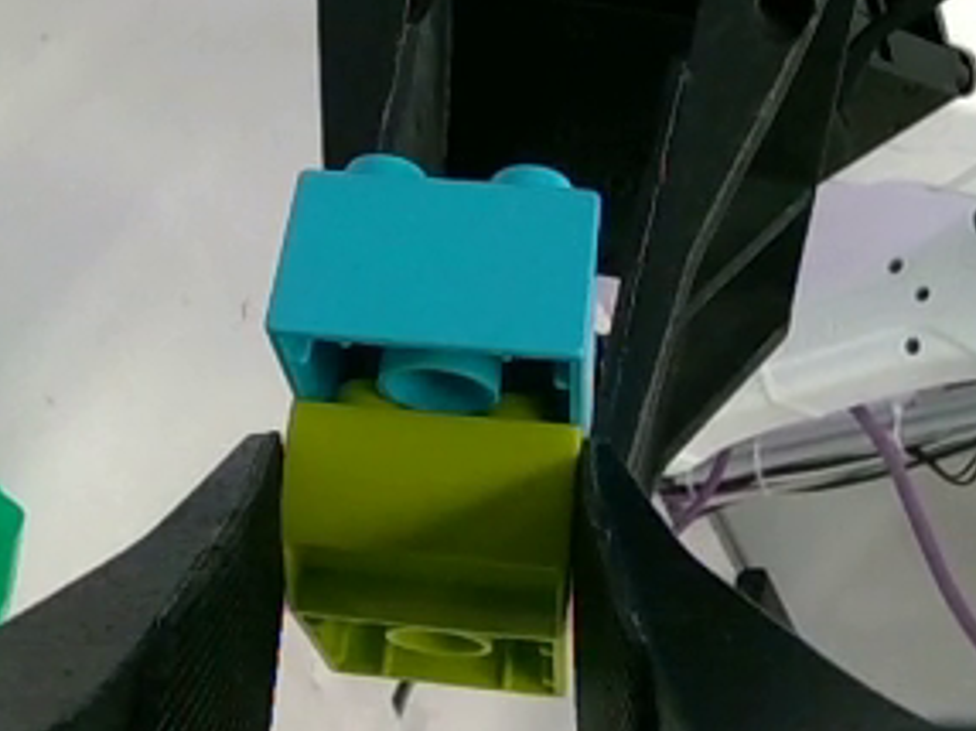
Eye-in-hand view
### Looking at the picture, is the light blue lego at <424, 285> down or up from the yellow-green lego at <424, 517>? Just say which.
up

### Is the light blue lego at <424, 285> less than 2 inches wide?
yes

